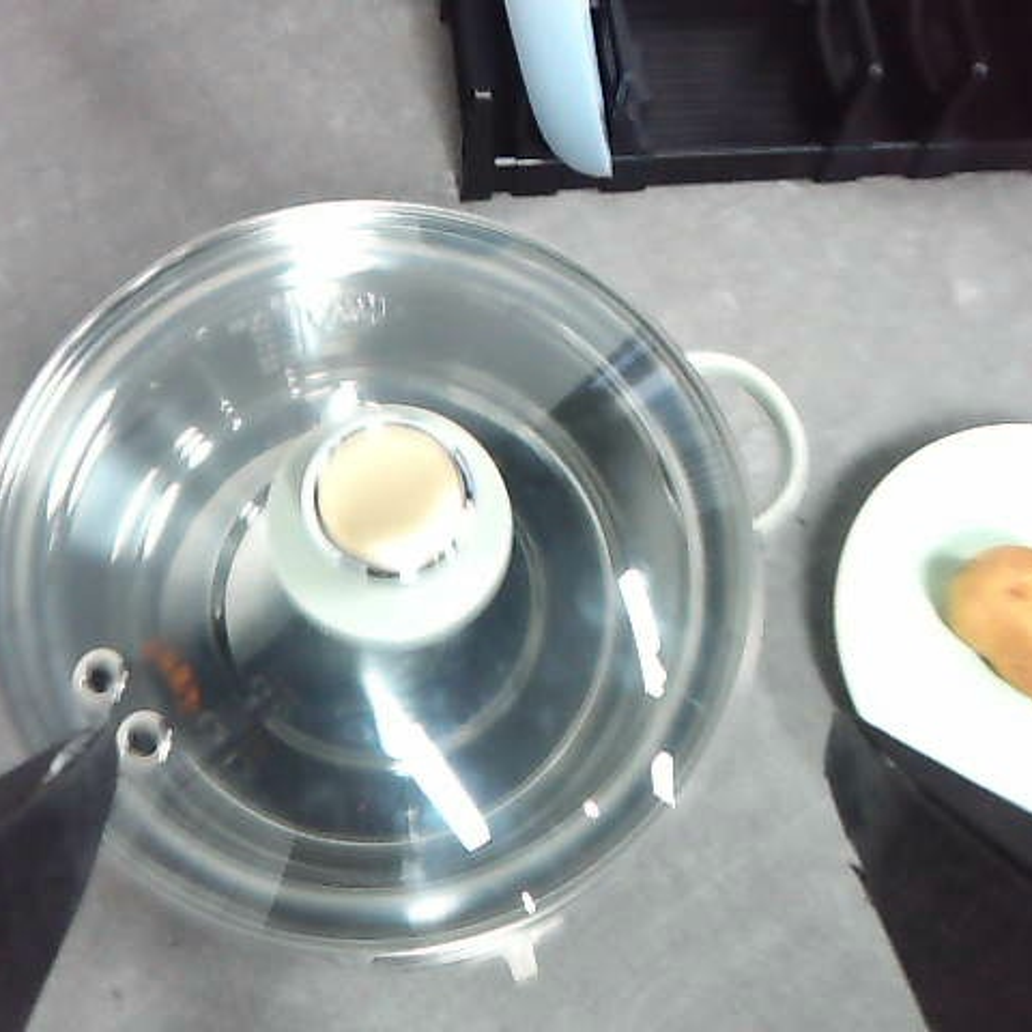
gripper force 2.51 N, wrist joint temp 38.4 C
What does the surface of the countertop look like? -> It's a mottled grey, a bit like concrete.
need width of the green knob at 398,506
Measure in inches. Use a full sentence. -> Edge to edge, the green knob at 398,506 spans 3 inches.
Please report the distance between the lens and the green knob at 398,506. Measure in inches. Use a full sentence. -> The green knob at 398,506 is at a depth of 10 inches.
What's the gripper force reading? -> 2.51 N
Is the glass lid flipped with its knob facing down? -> No, knob faces up
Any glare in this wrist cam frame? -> Yes, bright reflections on the glass lid
